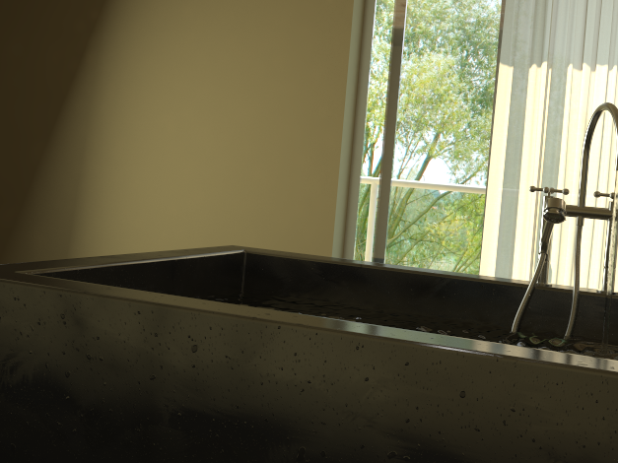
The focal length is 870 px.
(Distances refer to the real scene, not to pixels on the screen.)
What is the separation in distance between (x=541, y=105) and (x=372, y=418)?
10.8 ft

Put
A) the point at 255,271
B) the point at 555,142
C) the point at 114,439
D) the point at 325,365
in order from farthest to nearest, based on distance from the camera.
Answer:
the point at 555,142 → the point at 255,271 → the point at 114,439 → the point at 325,365

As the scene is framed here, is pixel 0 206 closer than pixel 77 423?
No

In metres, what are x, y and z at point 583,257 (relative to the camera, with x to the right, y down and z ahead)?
(1.35, 0.13, 4.21)

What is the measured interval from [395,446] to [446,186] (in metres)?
3.50

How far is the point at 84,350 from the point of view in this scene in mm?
1517

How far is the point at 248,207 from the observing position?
5003mm

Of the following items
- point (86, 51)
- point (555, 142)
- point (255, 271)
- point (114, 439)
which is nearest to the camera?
point (114, 439)

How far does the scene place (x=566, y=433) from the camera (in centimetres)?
119

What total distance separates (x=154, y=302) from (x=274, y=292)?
3.33ft

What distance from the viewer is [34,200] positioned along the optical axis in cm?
563

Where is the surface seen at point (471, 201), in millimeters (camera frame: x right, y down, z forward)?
(871, -160, 4635)

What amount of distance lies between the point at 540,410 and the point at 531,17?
3431 millimetres

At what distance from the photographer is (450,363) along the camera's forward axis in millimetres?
1253

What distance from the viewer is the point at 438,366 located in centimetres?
126

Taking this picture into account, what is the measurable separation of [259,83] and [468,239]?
147cm

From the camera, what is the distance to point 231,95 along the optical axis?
5033 mm

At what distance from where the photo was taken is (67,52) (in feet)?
18.1

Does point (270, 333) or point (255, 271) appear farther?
point (255, 271)

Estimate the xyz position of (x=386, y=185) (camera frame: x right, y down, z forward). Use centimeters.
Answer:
(43, -25, 483)

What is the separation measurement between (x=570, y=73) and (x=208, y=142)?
2.09 metres

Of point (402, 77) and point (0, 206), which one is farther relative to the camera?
point (0, 206)

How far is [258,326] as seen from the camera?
1.38 meters
